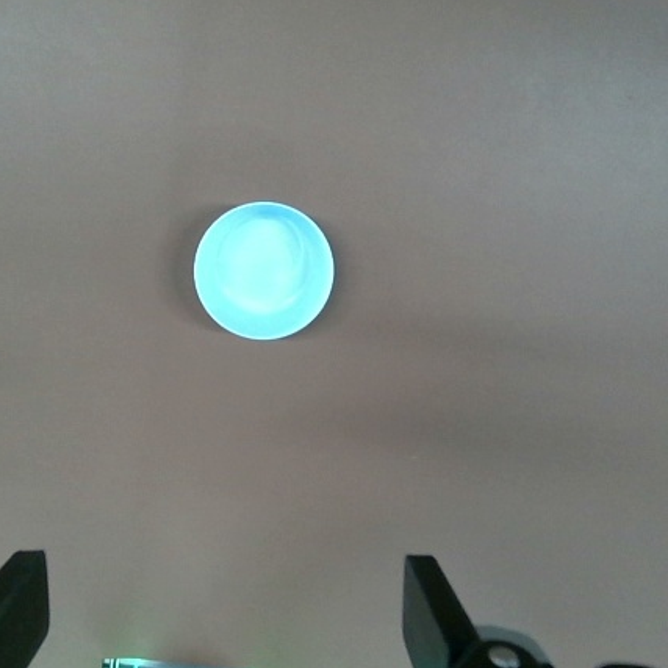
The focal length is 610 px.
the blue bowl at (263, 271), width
4.9in
